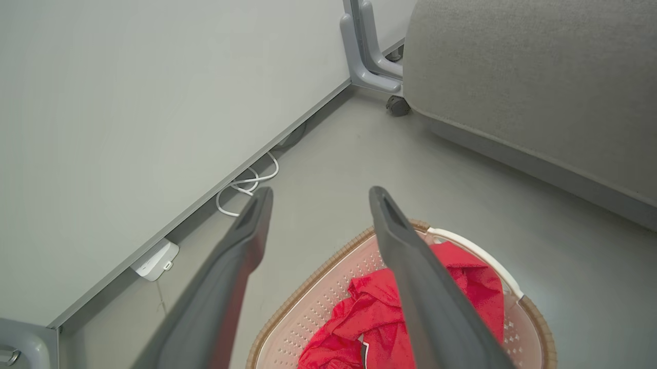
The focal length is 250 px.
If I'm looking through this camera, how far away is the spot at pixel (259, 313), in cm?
45.8 cm
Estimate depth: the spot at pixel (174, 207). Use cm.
54.1 cm
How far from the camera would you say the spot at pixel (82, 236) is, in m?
0.443 m
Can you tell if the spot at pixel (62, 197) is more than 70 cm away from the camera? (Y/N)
N
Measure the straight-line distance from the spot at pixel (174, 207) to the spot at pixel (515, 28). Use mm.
671 mm
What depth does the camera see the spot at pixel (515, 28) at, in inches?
11.9 in
